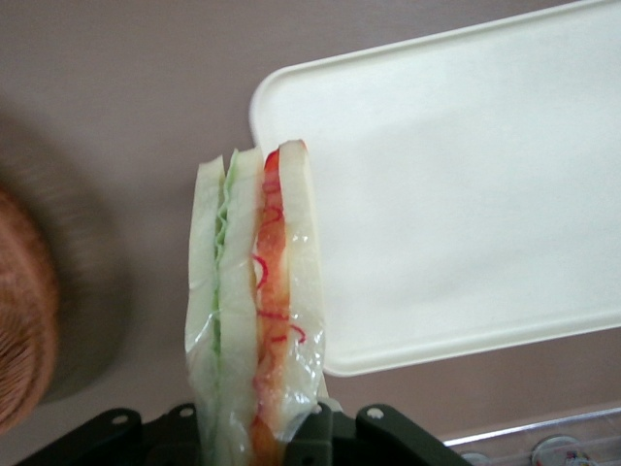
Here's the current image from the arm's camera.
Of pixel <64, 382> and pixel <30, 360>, pixel <30, 360> is higher.
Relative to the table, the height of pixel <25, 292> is 0.06 m.
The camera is 0.30 m above the table.
